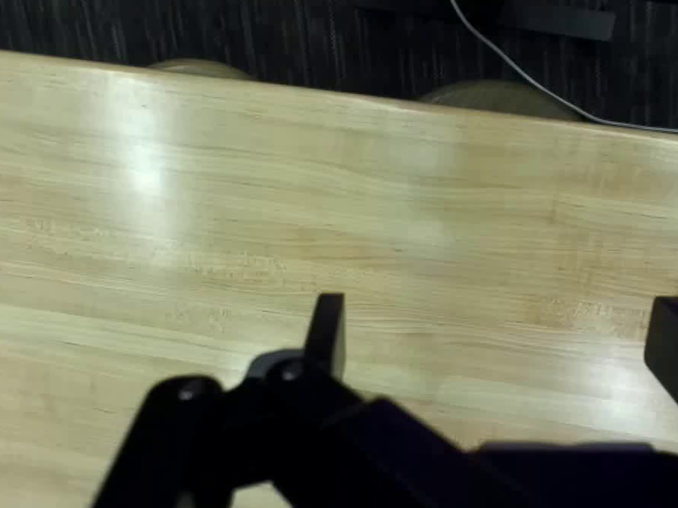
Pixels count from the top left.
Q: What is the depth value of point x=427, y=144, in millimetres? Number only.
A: 409
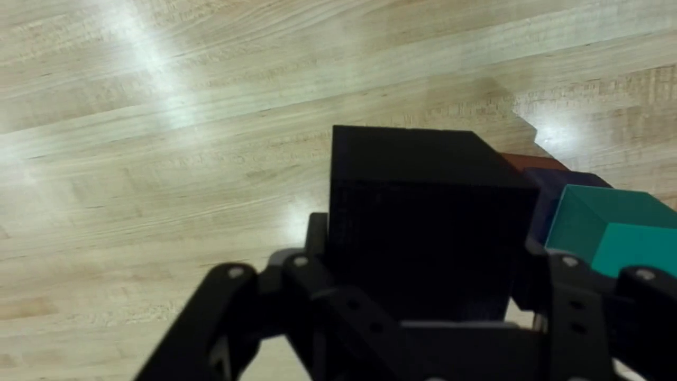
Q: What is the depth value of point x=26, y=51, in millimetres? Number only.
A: 324
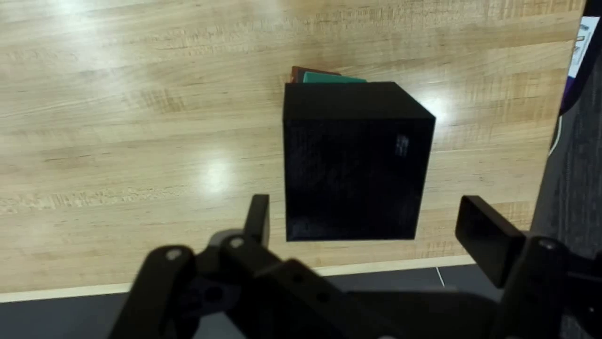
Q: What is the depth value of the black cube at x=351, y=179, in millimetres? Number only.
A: 153
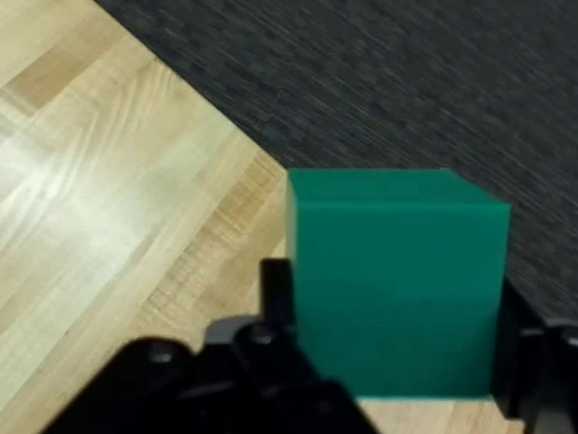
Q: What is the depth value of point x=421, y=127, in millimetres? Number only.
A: 1966
